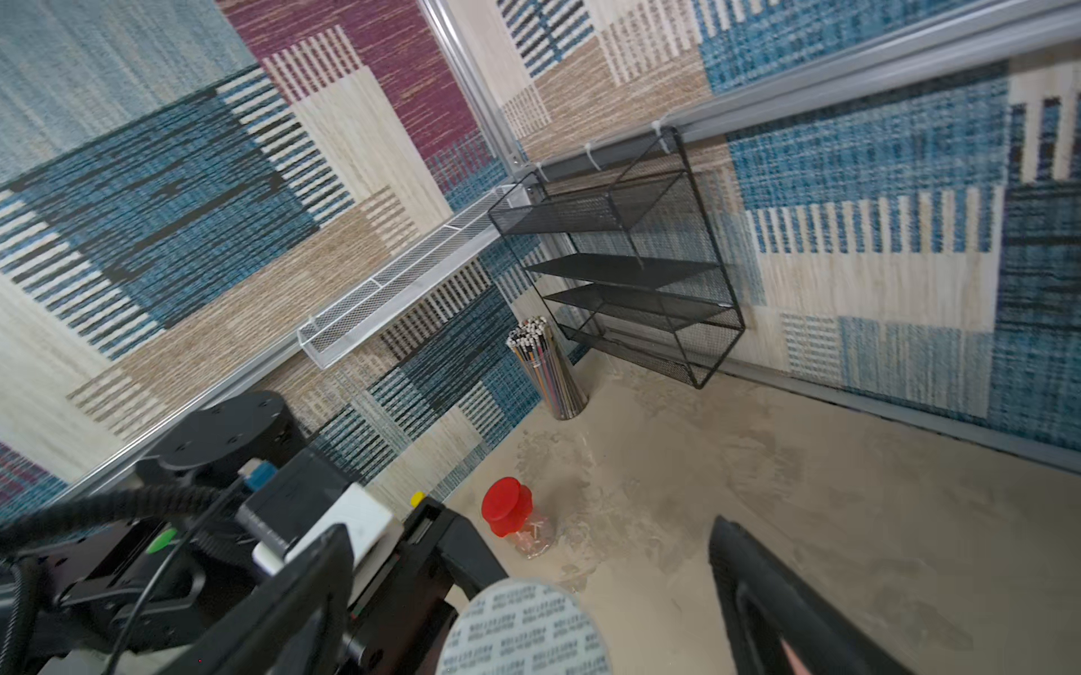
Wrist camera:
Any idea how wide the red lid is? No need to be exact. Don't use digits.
seven centimetres
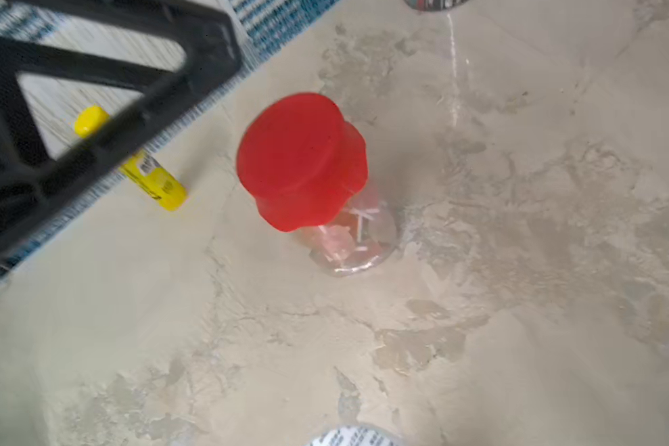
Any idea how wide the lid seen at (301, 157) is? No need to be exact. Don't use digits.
six centimetres
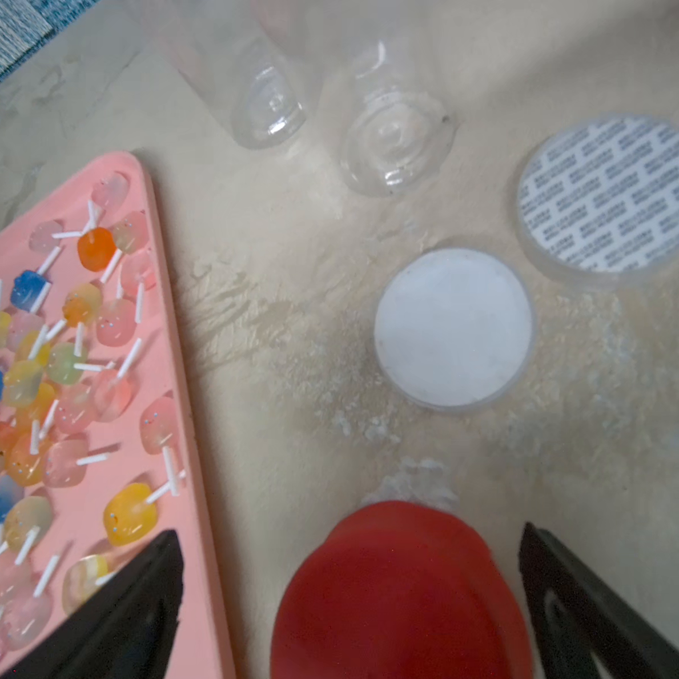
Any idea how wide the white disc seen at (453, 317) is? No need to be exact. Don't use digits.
five centimetres
